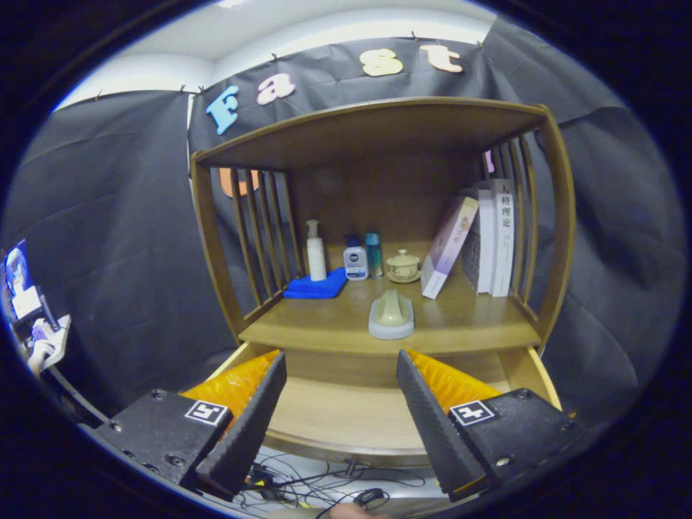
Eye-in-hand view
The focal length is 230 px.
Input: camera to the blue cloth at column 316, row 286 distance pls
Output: ~0.553 m
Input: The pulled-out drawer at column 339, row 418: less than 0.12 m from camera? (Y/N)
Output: N
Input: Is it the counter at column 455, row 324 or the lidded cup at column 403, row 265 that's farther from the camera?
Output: the lidded cup
